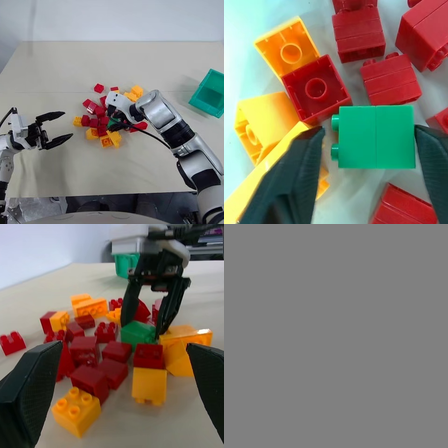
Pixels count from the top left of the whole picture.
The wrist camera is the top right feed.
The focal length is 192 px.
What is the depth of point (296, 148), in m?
0.07
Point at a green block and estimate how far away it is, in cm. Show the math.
Pixel: (374, 137)
Edge pixels: (338, 137), (414, 137)
Apparent span = 414 - 338 = 76 px
True span ≈ 3.9 cm
Distance from the camera = focal length × true span / apparent span = 192 × 3.9 / 76 = 9.9 cm
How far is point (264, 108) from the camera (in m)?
0.11
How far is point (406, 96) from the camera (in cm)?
11.2
